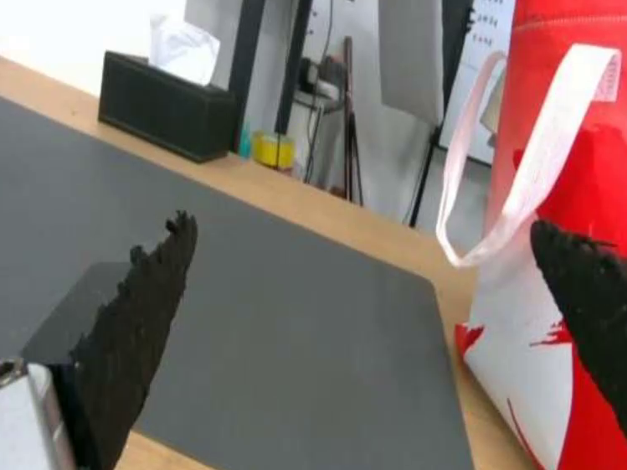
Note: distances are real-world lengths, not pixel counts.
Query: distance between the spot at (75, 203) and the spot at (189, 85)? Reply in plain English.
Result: The estimated distance from the spot at (189, 85) to the spot at (75, 203) is 34 centimetres.
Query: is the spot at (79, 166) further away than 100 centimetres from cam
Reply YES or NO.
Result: NO
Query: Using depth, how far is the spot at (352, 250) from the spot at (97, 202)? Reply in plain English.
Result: Taking depth into account, the spot at (352, 250) and the spot at (97, 202) are 35 centimetres apart.
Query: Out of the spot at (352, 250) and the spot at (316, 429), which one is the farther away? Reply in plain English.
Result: Seen from the camera, of the spot at (352, 250) and the spot at (316, 429) the further one is the spot at (352, 250).
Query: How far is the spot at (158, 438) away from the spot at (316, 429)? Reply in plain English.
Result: Taking depth into account, the spot at (158, 438) and the spot at (316, 429) are 12 centimetres apart.
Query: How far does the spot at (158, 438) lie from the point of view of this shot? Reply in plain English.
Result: From where the picture was taken, the spot at (158, 438) is about 27 centimetres away.
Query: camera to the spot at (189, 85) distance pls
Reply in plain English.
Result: Along the camera's viewing axis, the spot at (189, 85) is 74 centimetres out.
